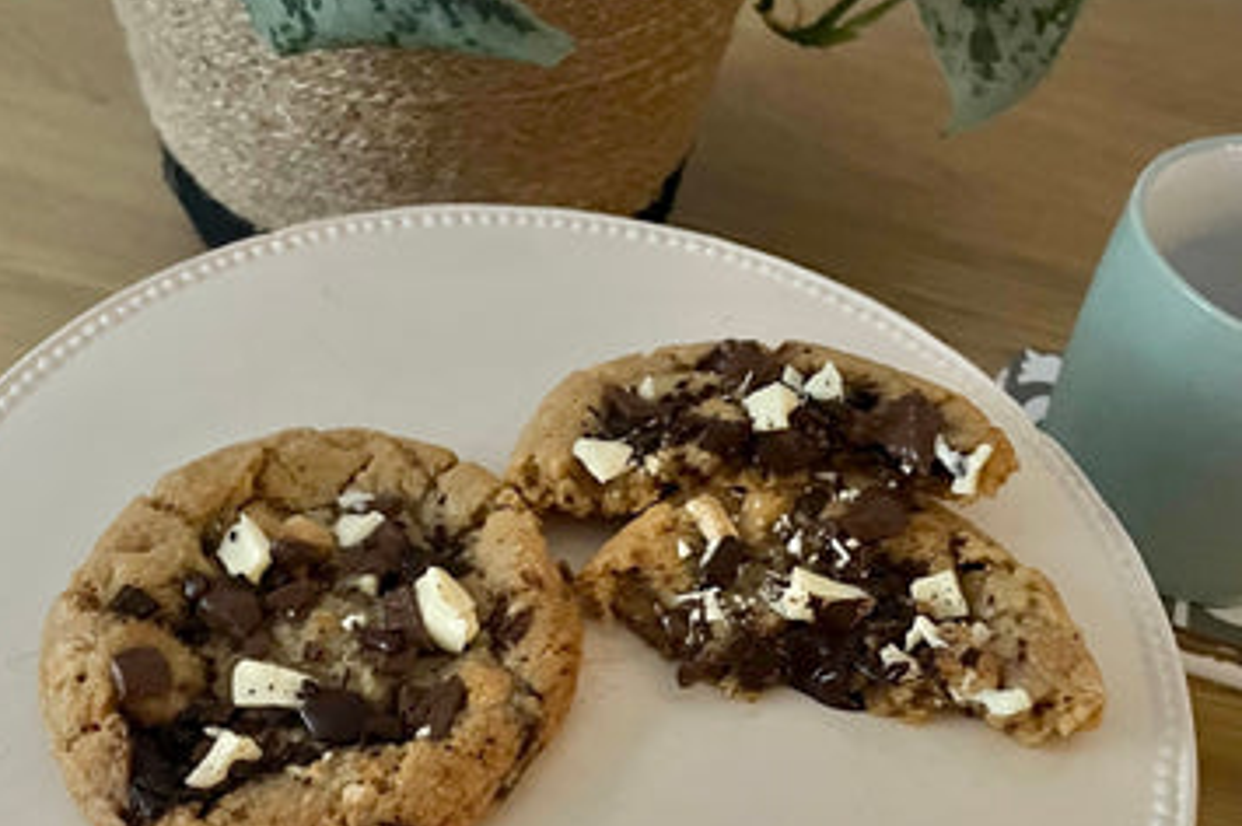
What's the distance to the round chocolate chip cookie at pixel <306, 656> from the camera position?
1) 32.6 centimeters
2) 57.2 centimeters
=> 2
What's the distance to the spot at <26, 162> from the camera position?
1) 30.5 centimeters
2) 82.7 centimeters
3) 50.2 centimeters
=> 2
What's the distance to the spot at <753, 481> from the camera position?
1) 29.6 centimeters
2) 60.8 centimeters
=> 2
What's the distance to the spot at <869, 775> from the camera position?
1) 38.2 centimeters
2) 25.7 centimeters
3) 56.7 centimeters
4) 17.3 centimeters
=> 3
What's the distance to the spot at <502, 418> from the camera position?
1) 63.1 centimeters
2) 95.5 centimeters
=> 1
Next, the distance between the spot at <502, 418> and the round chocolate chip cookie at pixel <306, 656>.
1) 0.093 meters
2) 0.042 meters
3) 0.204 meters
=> 1
